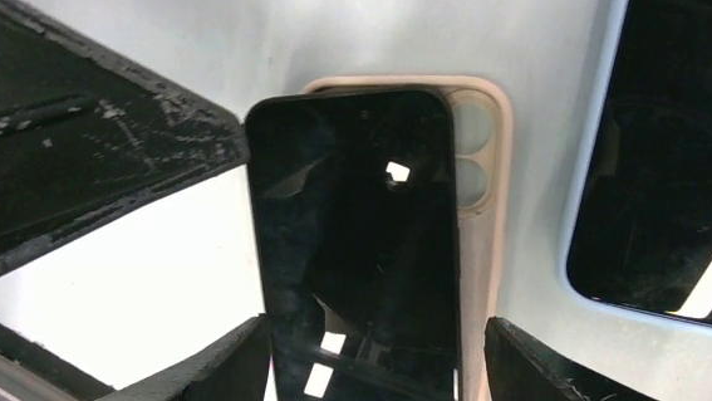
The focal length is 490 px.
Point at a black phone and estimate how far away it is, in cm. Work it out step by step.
Position in the image: (357, 283)
Opposite edges: (264, 296), (458, 286)
Apparent span = √((458 − 264)² + (296 − 286)²) = 194 px
Physical span ≈ 7.1 cm
Depth = focal length × physical span / apparent span = 490 × 7.1 / 194 = 17.9 cm
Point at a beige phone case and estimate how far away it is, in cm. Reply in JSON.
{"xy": [482, 208], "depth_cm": 16.9}
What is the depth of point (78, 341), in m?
0.248
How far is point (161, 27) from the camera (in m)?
0.191
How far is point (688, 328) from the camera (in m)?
0.150
